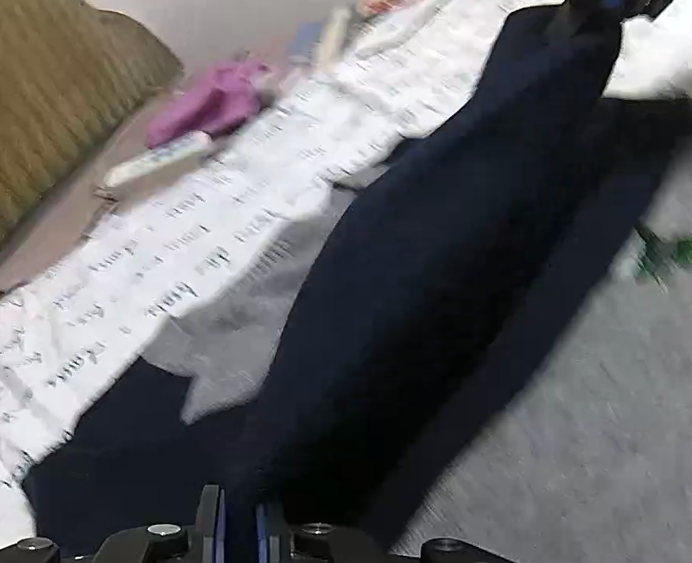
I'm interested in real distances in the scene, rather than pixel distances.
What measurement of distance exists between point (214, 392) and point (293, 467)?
12.0 cm

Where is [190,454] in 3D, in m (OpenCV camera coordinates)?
(-0.060, 0.067, 0.219)

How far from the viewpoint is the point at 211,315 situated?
313mm

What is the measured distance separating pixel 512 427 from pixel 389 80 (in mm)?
427

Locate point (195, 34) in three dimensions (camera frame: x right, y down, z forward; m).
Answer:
(-0.499, -0.903, 1.952)

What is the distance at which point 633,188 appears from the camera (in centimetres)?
25.0

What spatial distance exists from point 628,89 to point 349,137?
0.714 feet

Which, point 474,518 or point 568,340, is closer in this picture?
point 474,518

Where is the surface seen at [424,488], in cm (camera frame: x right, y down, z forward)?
(2.5, 6.2, 17.1)

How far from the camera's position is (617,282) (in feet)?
0.691

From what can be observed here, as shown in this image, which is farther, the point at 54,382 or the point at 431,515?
the point at 54,382

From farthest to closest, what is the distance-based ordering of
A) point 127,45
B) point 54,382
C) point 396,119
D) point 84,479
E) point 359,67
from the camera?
point 127,45 > point 359,67 > point 396,119 > point 54,382 > point 84,479

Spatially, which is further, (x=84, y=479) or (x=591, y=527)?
(x=84, y=479)

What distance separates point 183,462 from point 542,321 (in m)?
0.146

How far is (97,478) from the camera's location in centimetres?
22.9

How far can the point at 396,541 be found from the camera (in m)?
0.159

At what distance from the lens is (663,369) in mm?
172

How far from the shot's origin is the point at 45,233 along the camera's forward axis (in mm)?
891

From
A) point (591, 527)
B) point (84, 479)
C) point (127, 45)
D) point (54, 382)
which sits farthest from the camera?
point (127, 45)

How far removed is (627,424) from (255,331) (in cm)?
17.4

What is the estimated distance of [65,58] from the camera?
1.270 metres

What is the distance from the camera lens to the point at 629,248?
221mm

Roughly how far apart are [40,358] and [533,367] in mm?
327
